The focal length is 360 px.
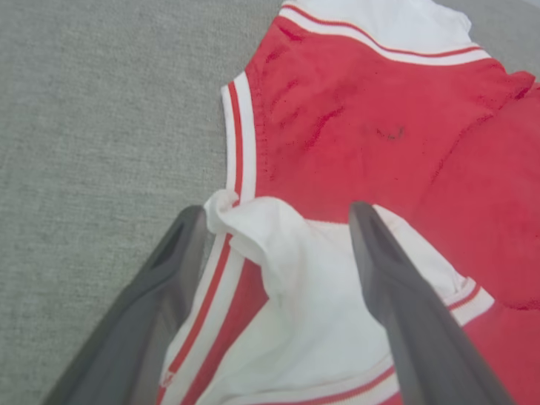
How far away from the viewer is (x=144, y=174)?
0.177 meters

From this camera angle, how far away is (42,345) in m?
0.145

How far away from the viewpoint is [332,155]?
0.649 feet

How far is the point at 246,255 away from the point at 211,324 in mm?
32

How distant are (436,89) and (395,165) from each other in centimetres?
7.5

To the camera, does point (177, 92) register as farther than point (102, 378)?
Yes

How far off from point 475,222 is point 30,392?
0.776ft

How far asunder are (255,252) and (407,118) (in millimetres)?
142

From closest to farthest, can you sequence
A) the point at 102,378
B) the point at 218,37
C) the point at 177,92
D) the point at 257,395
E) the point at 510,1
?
1. the point at 102,378
2. the point at 257,395
3. the point at 177,92
4. the point at 218,37
5. the point at 510,1

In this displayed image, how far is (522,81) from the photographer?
0.259 meters

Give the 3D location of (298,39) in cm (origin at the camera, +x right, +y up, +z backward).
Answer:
(1.8, 10.3, -22.3)

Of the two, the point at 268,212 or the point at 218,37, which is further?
the point at 218,37

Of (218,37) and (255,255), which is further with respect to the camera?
(218,37)

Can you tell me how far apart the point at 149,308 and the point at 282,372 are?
0.090m

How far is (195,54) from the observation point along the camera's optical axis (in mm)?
209

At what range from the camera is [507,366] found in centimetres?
18.6

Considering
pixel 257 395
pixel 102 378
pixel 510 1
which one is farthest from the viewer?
pixel 510 1

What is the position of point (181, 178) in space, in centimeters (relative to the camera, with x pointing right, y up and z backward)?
(-4.3, 1.2, -18.0)

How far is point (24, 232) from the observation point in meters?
0.156

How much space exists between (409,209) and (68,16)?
217 mm

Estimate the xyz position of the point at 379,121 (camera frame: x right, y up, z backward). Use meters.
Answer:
(0.067, 0.051, -0.218)

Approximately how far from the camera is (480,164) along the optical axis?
23.3 centimetres

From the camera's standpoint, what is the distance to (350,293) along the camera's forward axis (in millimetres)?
150
